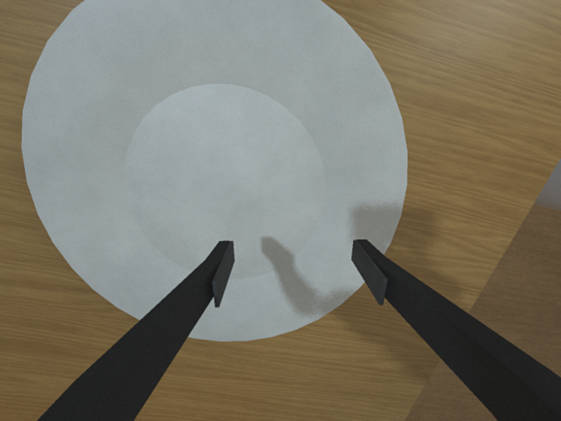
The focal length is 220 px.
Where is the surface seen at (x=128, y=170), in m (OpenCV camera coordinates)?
(-0.113, -0.030, 0.166)

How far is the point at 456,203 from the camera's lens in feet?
0.61

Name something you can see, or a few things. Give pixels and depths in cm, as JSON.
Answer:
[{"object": "plate", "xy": [214, 154], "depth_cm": 16.5}]

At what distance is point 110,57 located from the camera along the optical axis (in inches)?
5.37

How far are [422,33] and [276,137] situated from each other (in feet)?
0.39

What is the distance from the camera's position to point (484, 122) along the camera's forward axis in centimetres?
16.7

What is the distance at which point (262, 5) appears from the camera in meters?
0.13

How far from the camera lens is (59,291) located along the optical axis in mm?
201

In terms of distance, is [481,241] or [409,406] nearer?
[481,241]

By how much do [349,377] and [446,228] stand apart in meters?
0.19

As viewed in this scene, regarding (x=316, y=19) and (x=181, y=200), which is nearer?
(x=316, y=19)

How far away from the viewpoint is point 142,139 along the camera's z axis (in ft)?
0.52

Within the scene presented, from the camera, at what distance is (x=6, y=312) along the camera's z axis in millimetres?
206

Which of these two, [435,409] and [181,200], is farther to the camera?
[435,409]

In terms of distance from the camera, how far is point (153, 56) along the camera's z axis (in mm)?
139

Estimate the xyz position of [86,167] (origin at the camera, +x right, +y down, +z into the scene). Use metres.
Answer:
(-0.137, -0.031, 0.158)

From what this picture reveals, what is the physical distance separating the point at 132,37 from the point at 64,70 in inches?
1.84

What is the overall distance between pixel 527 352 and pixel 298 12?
2.41 meters
